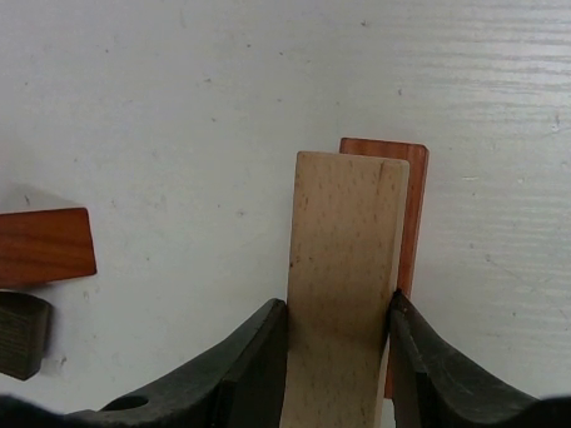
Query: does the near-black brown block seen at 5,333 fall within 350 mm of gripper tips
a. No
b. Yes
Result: b
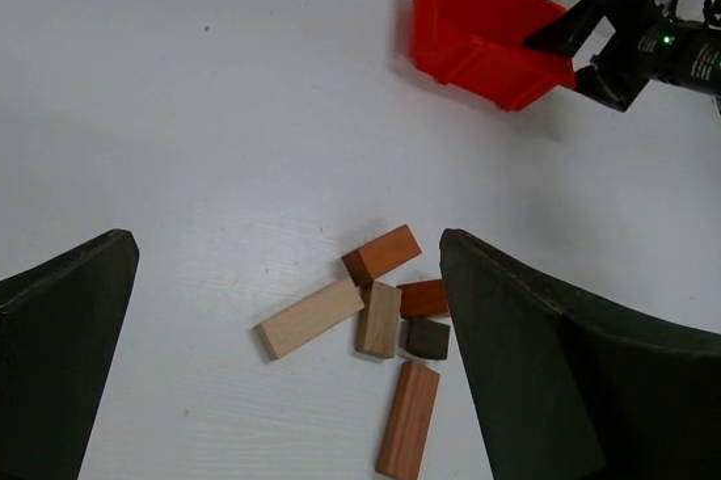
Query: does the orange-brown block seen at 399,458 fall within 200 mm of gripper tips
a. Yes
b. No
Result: b
